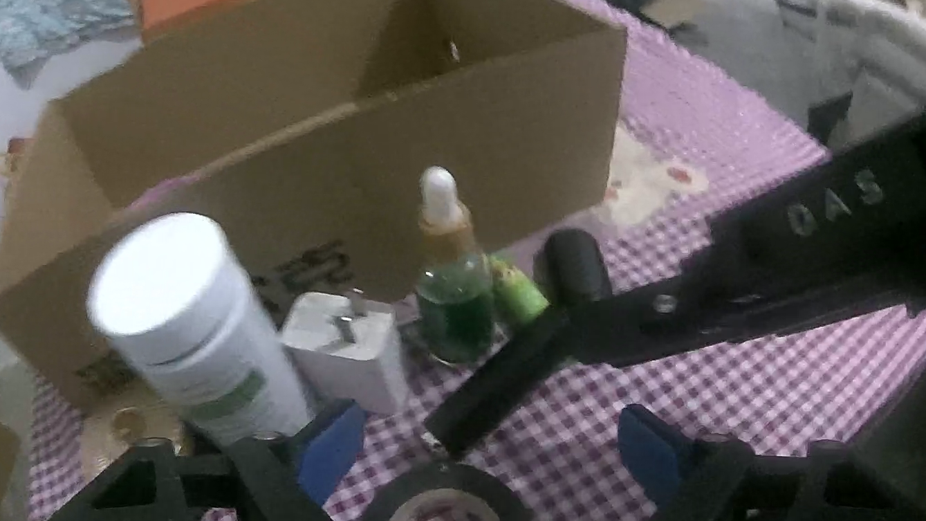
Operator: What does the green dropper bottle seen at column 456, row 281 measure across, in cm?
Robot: 2.5 centimeters
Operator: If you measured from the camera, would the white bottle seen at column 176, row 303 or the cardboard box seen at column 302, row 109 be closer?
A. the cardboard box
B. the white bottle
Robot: B
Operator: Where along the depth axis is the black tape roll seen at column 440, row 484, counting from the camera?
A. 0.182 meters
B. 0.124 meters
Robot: A
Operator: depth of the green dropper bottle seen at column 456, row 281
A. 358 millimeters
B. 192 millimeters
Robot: B
